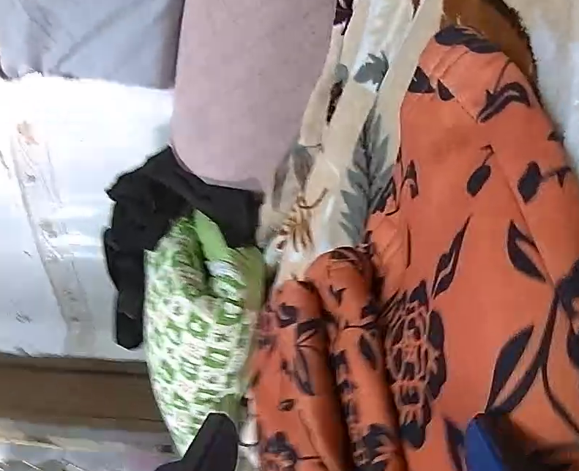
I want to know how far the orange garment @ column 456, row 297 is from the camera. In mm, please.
152 mm
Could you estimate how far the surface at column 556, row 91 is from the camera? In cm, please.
14.7 cm
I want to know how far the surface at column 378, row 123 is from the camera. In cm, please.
30.1 cm
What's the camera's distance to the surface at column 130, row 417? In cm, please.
127.2 cm
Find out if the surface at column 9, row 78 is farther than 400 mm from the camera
yes
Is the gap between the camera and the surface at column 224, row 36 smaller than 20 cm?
no
